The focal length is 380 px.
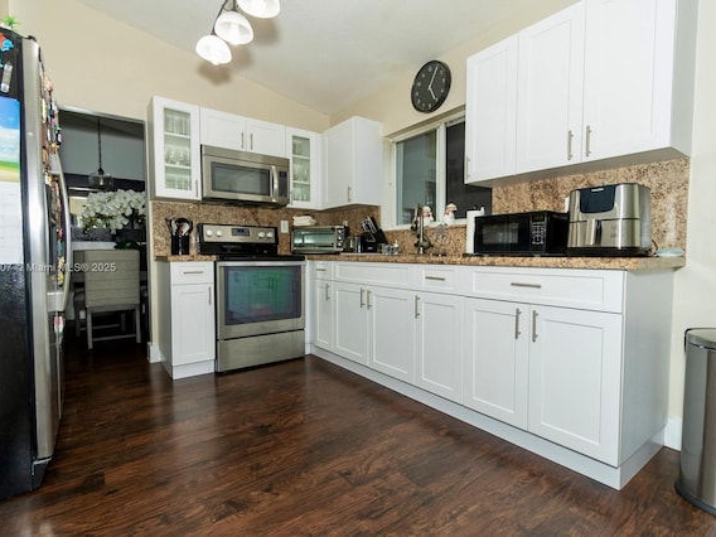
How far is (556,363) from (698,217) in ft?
3.33

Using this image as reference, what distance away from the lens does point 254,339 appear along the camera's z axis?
3.23 m

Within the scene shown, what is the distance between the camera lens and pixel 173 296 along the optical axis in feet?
9.66

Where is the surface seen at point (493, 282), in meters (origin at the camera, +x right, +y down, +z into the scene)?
(0.71, 0.08, 2.01)

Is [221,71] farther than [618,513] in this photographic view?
Yes

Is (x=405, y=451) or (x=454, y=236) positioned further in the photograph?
(x=454, y=236)

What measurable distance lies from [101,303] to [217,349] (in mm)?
1731

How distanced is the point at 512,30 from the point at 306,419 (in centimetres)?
280

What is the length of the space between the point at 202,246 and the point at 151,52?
1.80m

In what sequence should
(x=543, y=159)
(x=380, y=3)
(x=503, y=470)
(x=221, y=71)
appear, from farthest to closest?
(x=221, y=71) > (x=380, y=3) > (x=543, y=159) > (x=503, y=470)

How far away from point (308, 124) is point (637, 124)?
3.28m

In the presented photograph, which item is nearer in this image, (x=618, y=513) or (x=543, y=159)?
(x=618, y=513)

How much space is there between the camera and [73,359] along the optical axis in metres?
3.55

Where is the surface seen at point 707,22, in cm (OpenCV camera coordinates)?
(166, -117, 182)

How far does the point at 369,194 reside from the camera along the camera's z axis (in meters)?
3.66

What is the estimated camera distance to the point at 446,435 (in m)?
2.06

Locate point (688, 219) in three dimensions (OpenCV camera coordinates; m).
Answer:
(1.63, -0.24, 1.89)

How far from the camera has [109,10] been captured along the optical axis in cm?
318

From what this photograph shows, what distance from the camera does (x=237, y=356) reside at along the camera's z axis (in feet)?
10.3

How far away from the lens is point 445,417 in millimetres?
2279

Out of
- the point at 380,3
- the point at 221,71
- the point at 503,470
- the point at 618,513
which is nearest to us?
the point at 618,513

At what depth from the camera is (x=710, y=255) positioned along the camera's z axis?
1828 mm

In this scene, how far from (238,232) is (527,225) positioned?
8.14 feet
